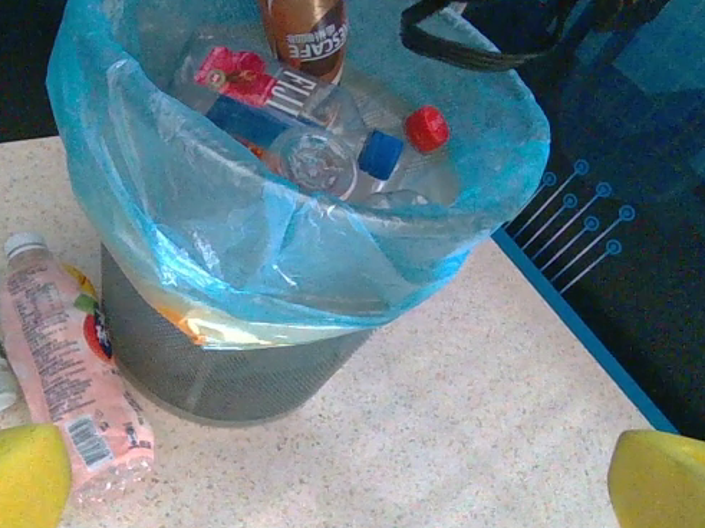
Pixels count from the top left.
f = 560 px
the light-blue plastic bag at pixel (286, 261) or the pink-labelled plastic bottle at pixel (63, 356) farther away - the pink-labelled plastic bottle
excess range of the point at (636, 247) relative to the point at (603, 6) - 461 millimetres
camera range to the point at (266, 317) - 256 millimetres
the point at (233, 121) observed depth - 349 millimetres
viewer distance to the point at (381, 356) - 544 millimetres
the point at (557, 155) range from camera - 676 millimetres
